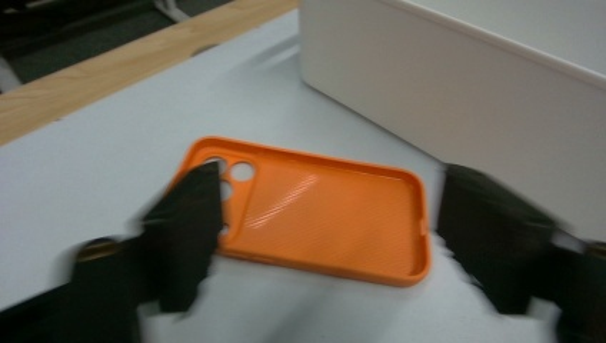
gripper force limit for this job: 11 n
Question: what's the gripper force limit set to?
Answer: the gripper force limit is 11 n.

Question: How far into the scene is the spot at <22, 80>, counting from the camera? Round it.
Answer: Approx. 48 inches.

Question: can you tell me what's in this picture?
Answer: an orange phone case lies on a pale tabletop between two dark gripper fingers, with a white bin behind it.

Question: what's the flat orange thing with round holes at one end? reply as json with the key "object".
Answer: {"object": "phone case"}

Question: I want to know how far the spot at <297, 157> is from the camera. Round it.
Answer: Approx. 8 inches.

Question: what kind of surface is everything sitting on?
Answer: a pale, light grey tabletop

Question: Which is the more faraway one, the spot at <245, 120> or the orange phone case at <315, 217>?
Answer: The spot at <245, 120>.

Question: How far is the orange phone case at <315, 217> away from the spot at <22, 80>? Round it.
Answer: Approx. 62 inches.

